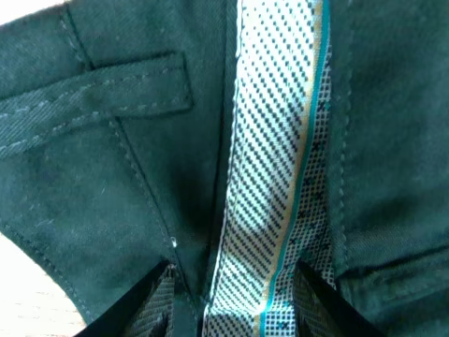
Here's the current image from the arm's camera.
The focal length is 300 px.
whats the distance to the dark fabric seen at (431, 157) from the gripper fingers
0.08 m
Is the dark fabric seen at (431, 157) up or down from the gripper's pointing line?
up
